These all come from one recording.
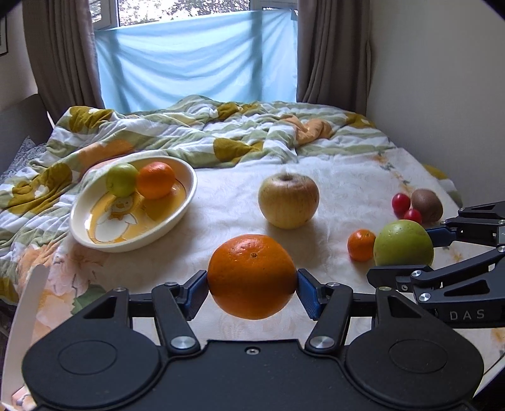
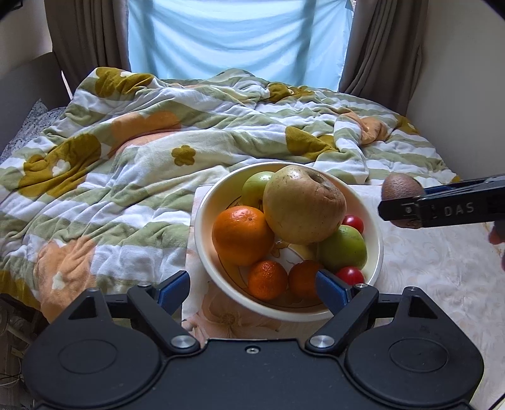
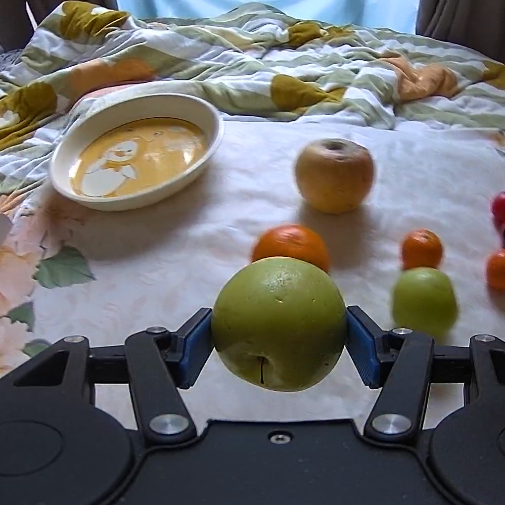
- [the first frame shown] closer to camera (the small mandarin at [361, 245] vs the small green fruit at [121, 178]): The small mandarin
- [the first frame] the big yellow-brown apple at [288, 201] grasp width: 6.8cm
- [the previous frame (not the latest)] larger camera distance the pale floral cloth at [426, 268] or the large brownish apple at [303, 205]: The pale floral cloth
